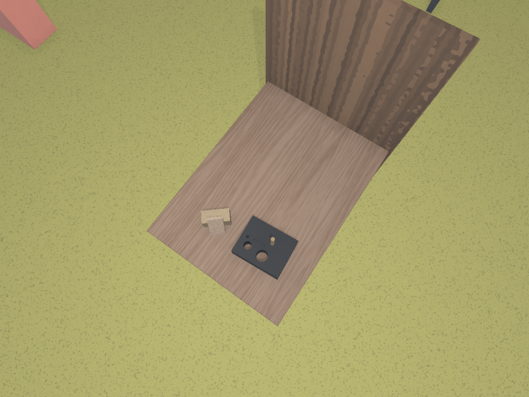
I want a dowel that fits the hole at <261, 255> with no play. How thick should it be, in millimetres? 37 mm
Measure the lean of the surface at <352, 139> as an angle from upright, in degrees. 90 degrees
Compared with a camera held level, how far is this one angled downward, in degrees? 72 degrees
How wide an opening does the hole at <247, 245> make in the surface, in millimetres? 26 mm
